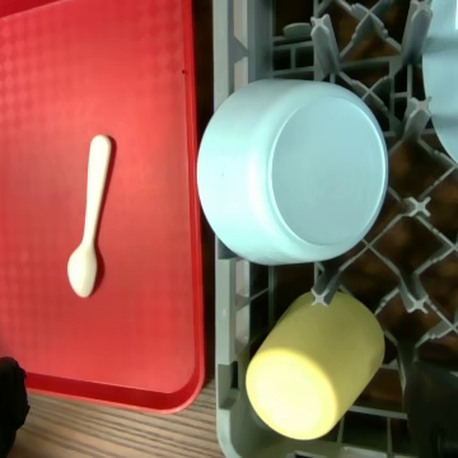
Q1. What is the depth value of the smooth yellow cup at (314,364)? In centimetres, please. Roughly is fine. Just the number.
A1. 23

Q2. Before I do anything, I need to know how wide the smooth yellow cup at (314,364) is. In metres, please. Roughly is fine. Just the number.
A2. 0.06

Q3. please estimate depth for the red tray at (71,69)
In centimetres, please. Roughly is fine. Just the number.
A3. 40

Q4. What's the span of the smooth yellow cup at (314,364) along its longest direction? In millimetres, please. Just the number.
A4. 101

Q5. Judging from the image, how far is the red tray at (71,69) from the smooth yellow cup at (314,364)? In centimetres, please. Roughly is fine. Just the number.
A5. 35

